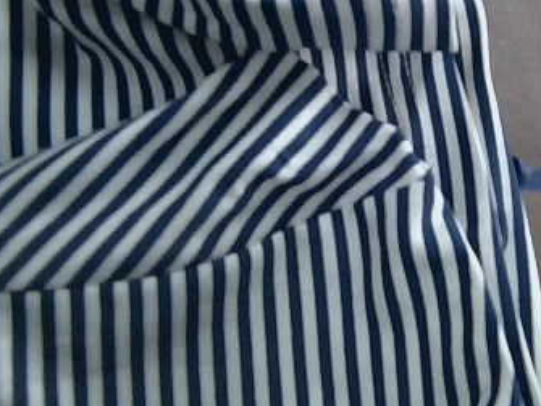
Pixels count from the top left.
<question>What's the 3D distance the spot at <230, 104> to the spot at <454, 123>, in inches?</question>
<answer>Around 2.3 inches</answer>
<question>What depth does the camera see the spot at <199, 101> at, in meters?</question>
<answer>Around 0.192 meters</answer>
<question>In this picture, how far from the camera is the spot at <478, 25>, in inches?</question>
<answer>Around 7.9 inches</answer>
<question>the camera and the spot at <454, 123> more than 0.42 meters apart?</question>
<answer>No</answer>
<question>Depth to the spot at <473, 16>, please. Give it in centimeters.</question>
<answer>Around 20.1 centimeters</answer>
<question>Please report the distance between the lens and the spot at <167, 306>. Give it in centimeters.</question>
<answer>Around 18.0 centimeters</answer>
